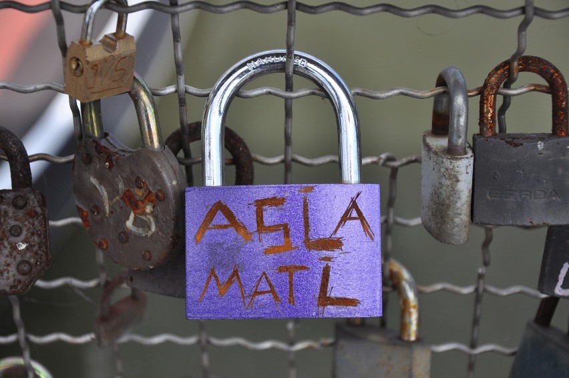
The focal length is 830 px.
Query: Jaw opening for the purple padlock near (282, 222)? Report lengths in mm. Answer in JSON.
Result: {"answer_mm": 60}
Query: What's the camera depth reading for the purple padlock near (282, 222)? Report lengths in mm. Answer in JSON.
Result: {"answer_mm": 253}
